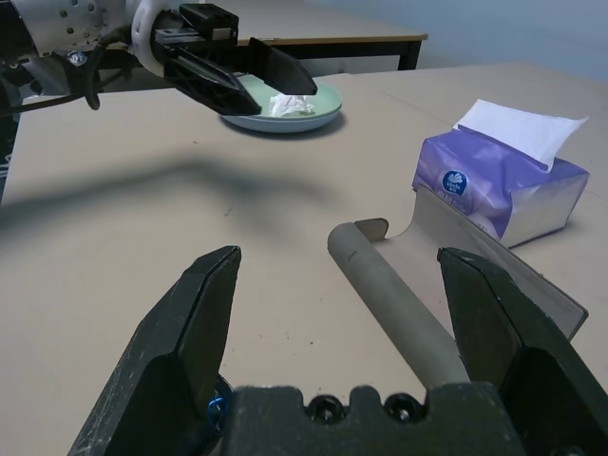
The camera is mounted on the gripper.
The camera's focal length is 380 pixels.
How far away does the point at column 243, row 198 sit from the point where this was shot? Say it as you would aloud.
=> Thirty-seven centimetres.
How far is the point at column 43, row 302 from where the picture was taken? Say it as you would aloud.
=> Twenty-four centimetres.
The point at column 137, row 104 is further than the point at column 487, row 279 by how much? Say it as you would aloud.
=> Forty-six centimetres.
depth check: the point at column 225, row 48 beyond the point at column 579, row 332?
=> Yes.
From the camera, how far is the point at column 438, row 237? Say it as you would aloud.
=> Thirty centimetres.
Judging from the image, how far is the point at column 243, row 198 from the point at column 43, row 302? Say it as you would aloud.
=> Nineteen centimetres.
